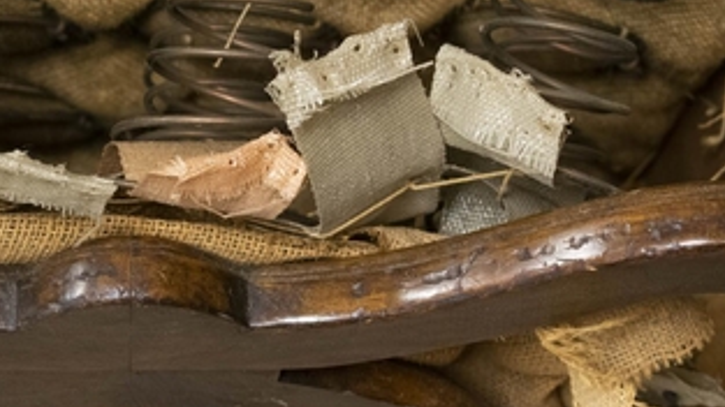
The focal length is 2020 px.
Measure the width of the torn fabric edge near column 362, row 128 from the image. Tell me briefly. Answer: Roughly 0.049 metres.
